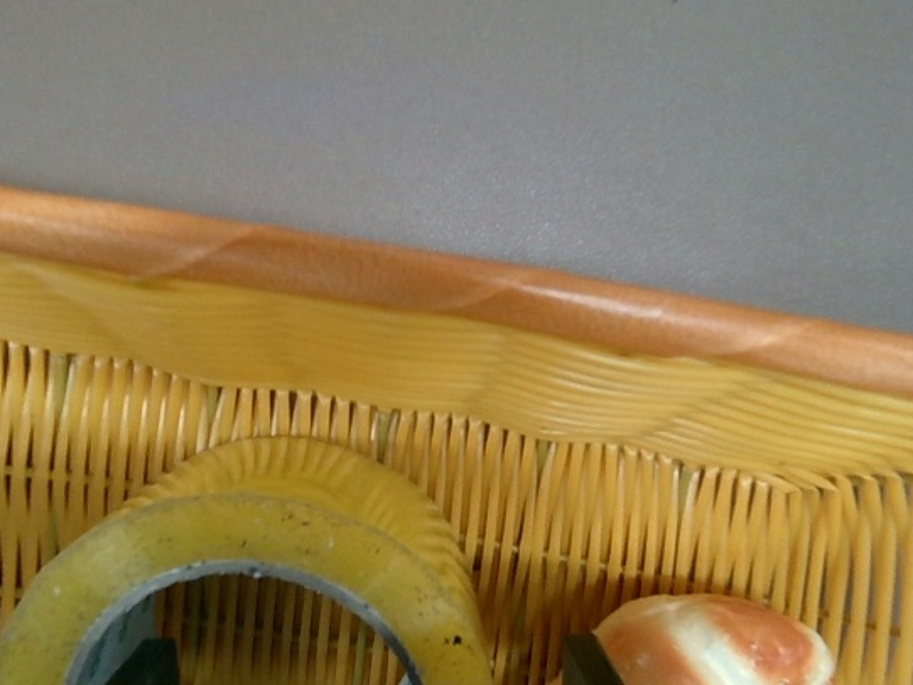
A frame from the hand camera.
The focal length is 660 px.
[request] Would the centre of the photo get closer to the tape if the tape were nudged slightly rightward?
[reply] yes
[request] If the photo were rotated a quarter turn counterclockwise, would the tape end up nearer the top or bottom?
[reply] bottom
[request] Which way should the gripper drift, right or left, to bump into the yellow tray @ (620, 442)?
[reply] right
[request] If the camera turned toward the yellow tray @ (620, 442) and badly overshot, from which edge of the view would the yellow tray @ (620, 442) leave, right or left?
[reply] left
